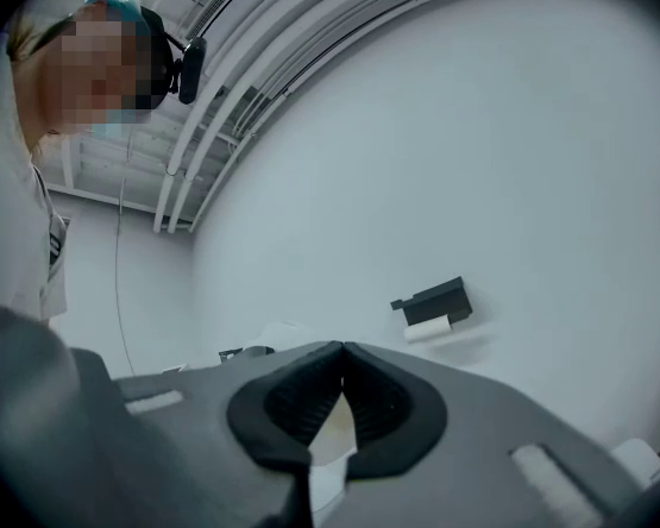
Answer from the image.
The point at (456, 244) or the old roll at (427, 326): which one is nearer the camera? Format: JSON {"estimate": "old roll at (427, 326)"}
